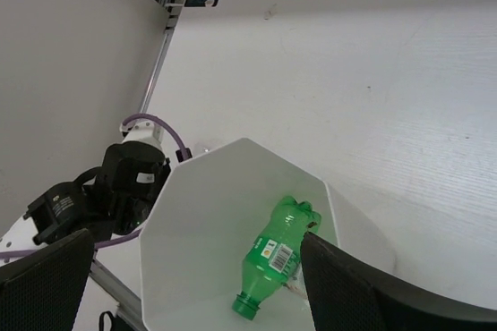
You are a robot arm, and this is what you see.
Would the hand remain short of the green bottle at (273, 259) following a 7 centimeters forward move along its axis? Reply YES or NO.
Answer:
YES
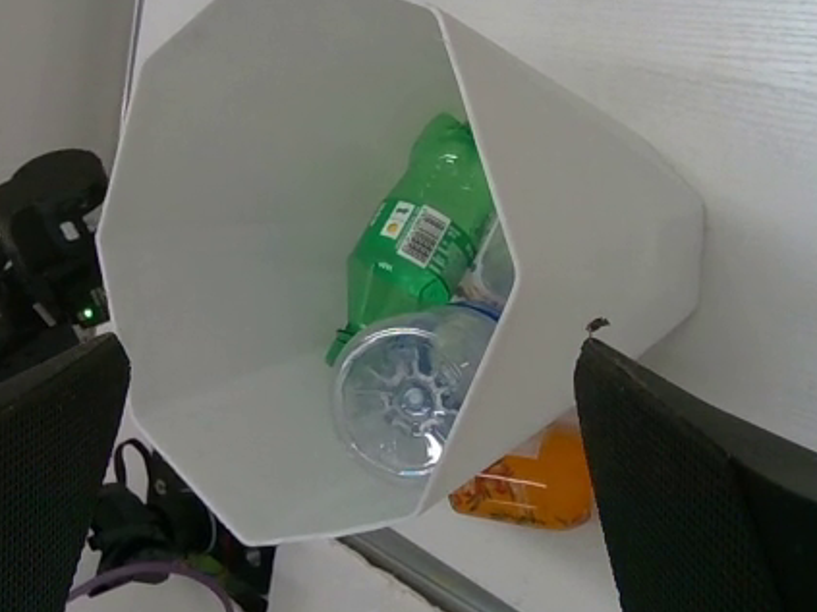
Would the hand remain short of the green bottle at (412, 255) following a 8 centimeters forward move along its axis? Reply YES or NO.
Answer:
YES
